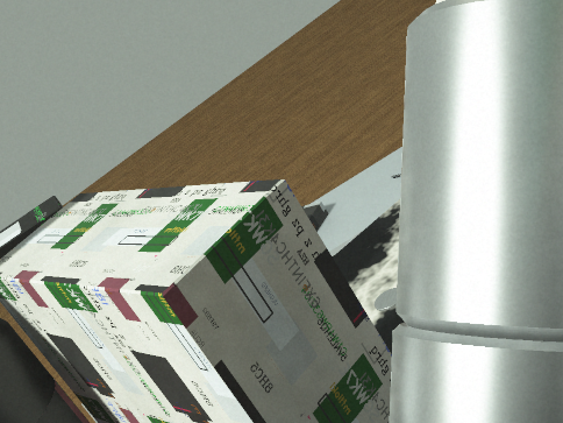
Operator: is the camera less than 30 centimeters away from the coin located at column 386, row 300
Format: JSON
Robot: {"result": false}
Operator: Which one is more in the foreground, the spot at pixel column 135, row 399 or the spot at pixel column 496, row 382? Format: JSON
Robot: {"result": "spot at pixel column 496, row 382"}
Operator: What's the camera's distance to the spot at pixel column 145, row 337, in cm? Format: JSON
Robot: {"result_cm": 34.8}
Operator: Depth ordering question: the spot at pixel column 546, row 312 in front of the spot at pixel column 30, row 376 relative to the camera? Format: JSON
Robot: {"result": true}
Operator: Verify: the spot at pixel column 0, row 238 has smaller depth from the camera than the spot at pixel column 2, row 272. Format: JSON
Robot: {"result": false}
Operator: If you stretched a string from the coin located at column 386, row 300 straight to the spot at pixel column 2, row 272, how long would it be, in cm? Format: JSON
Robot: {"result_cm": 30.7}
